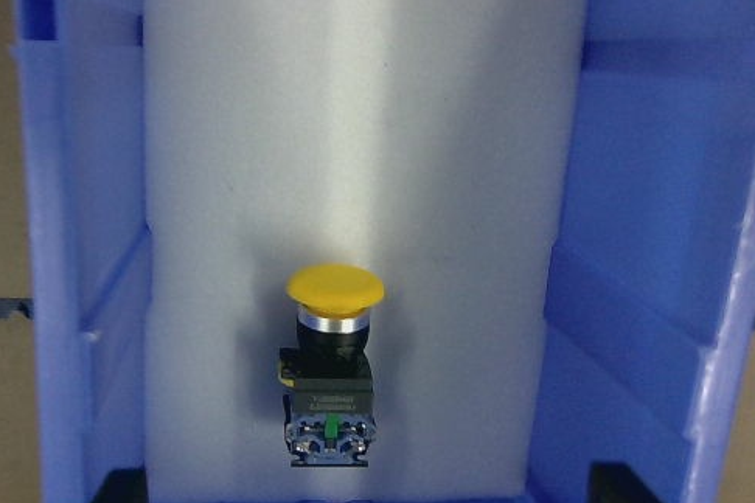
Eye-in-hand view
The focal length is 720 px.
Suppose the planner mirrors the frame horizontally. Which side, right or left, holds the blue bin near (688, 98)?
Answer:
Left.
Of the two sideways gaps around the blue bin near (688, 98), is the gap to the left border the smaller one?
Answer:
No.
